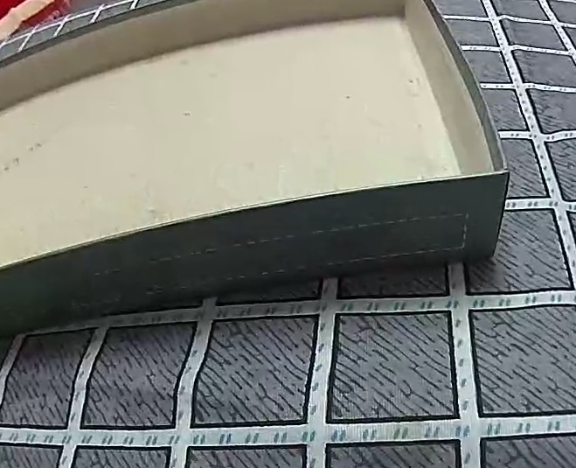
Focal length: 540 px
the spot at column 176, row 287 camera depth:
168 millimeters
the spot at column 392, row 247 or the spot at column 384, row 391 nearer camera:
the spot at column 384, row 391
estimated 3D distance, the spot at column 384, row 391 to the spot at column 493, row 348:
34 millimeters
distance camera to the spot at column 9, row 252:
216 millimeters
the spot at column 7, row 59 distance from lens:
319 millimeters
d_depth(the spot at column 205, row 334, the spot at column 493, row 348):
24 millimeters
distance between the spot at column 7, row 59 and the spot at column 205, row 334:
277 millimeters
